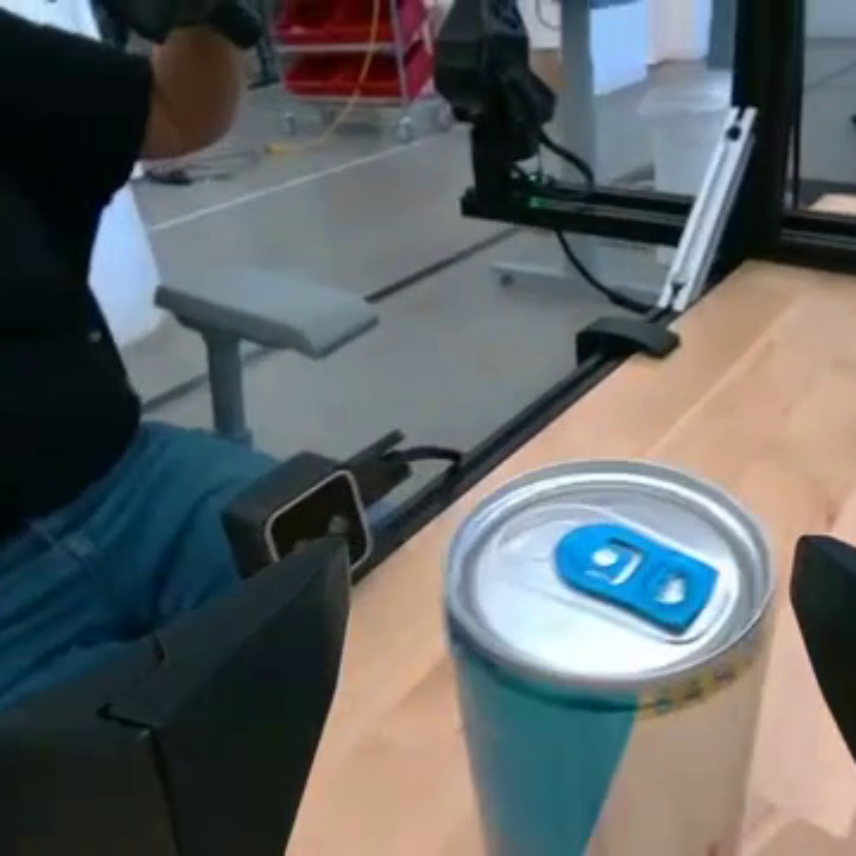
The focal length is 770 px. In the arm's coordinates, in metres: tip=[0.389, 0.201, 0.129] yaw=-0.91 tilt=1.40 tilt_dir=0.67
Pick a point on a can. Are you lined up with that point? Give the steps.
Can: at (612, 586)
Going straight down, the gripper lands at: (583, 614)
Gap right in the image ≈ 0.004 m
Gap up in the image ≈ 0.004 m
Image right, in the arm's axes = (cos(yaw), sin(yaw)) = (cos(-0.91), sin(-0.91)) = (0.614, -0.790)
Image up, in the arm's axes = (-sin(yaw), cos(yaw)) = (0.790, 0.614)
Move = gap right · image right + gap up · image up = 0.004 · (0.614, -0.790) + 0.004 · (0.790, 0.614) = (0.006, -0.001) m
New position = tip + move = (0.389, 0.201) + (0.006, -0.001) = (0.395, 0.200) m
Distance to move = √(0.006² + (-0.001)²) = 0.006 m
Lined up (within 0.02 m)? 0.006 < 0.02, so yes
